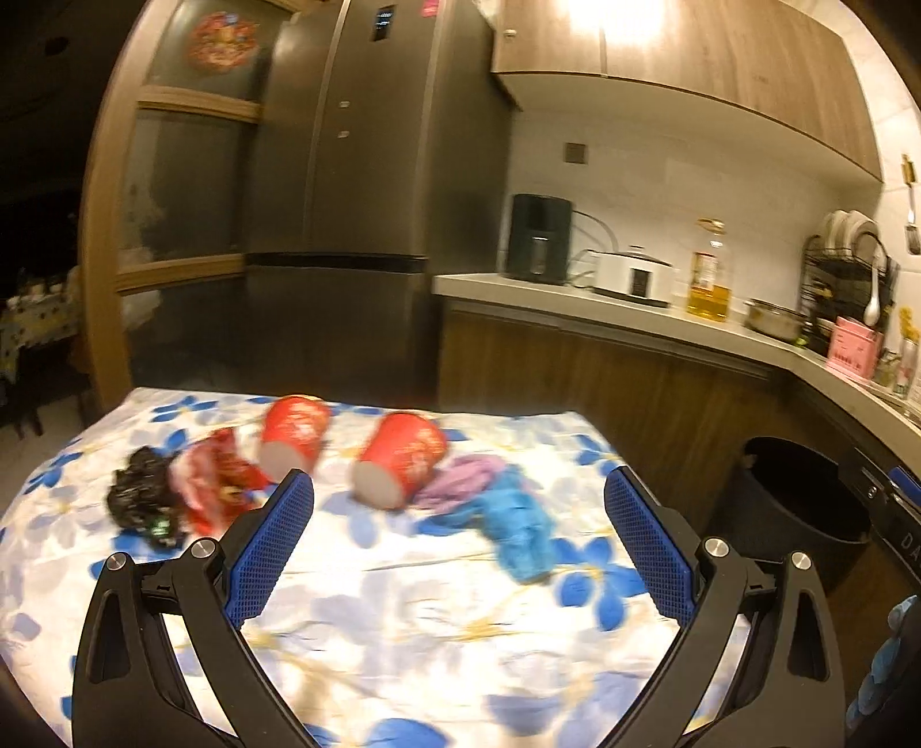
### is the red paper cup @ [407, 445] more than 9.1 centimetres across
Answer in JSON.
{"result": false}

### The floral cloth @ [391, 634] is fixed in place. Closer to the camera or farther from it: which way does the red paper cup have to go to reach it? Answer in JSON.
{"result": "closer"}

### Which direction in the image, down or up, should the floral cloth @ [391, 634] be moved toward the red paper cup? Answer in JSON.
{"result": "up"}

